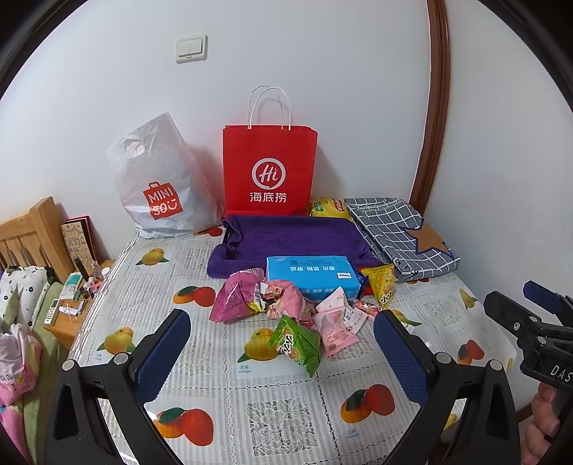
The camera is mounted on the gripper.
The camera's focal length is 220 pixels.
- For my depth test, please say which of the white MINISO plastic bag near 161,185 and the green packet near 297,343 is the farther object.
A) the white MINISO plastic bag
B) the green packet
- A
- What depth would a depth sensor at the camera report for the table near 279,422?
A) 8.3in
B) 17.6in
- A
- Pick the farther one: the magenta bag near 236,298 or the yellow bag near 327,207.
A) the magenta bag
B) the yellow bag
- B
- Could you estimate how far the red paper bag near 270,171 is from the camera?
A) 20.8in
B) 43.2in
- A
- What's the as-the-crow-flies distance from the yellow packet near 381,286 to the purple cloth near 290,238?
A) 6.0in
B) 10.5in
- B
